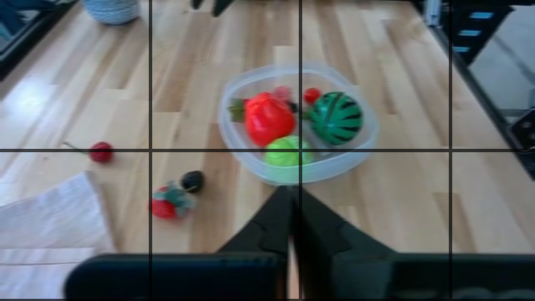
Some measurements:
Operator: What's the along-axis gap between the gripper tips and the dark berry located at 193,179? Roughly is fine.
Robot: ~17 centimeters
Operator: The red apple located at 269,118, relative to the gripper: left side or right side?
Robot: Left
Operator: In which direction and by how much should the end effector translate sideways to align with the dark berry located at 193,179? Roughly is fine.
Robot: Left by 9 centimeters
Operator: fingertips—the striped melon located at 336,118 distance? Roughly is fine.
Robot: ~21 centimeters
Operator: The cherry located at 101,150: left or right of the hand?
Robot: Left
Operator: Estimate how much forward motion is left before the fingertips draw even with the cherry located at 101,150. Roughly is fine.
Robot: ~20 centimeters
